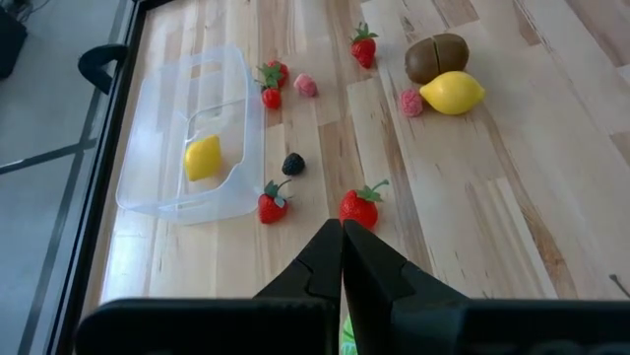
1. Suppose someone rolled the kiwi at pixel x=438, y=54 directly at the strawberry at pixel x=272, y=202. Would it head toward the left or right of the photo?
Left
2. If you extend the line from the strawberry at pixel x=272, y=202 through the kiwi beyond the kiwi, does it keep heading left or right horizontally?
Right
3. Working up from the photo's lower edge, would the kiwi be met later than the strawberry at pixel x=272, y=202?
Yes
